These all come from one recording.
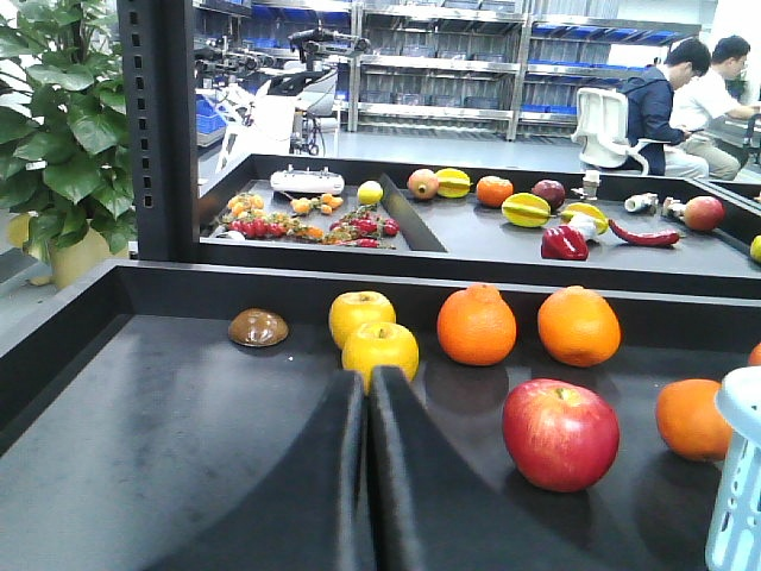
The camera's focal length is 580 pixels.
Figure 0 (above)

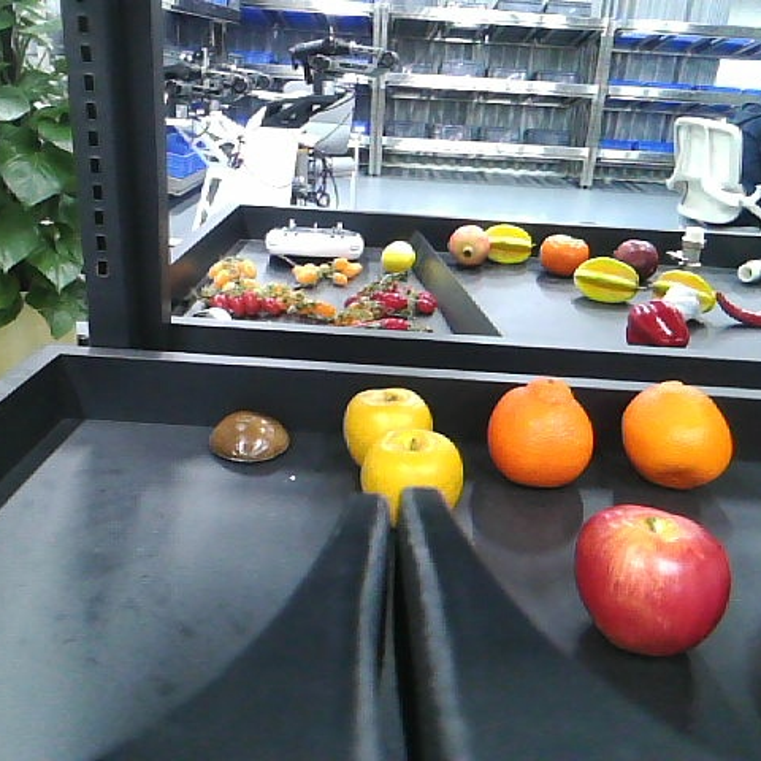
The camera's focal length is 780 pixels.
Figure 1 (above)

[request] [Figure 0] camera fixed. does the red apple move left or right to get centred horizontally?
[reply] Left.
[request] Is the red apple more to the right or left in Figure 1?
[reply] Right.
